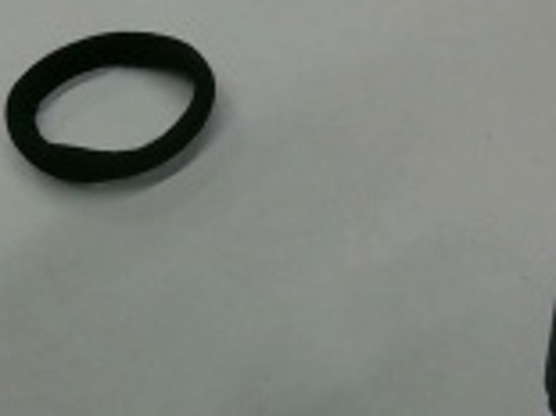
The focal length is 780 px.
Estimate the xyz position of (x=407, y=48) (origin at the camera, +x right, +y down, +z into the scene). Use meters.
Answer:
(0.031, -0.039, 0.197)

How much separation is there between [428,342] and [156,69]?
3.74 inches

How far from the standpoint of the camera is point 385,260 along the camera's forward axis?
16.6 cm

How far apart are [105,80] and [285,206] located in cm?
5.9

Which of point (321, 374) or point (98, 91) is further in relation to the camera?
point (98, 91)

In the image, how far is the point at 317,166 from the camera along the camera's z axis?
0.18 metres

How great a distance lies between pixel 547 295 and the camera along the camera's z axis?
0.16 meters

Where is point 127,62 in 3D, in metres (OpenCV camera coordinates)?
(-0.039, -0.037, 0.198)

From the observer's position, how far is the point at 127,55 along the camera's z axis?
199mm

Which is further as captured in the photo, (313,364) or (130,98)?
(130,98)

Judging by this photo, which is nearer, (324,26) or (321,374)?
(321,374)

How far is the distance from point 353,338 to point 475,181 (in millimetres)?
47

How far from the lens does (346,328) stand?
0.16 metres

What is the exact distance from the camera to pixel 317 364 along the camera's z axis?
0.506 feet

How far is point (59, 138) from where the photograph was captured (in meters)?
0.19

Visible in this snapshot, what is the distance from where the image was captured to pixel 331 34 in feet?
0.66

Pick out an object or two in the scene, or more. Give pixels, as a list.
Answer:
- small black ring (109, 105)

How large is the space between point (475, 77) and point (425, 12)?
0.02 meters
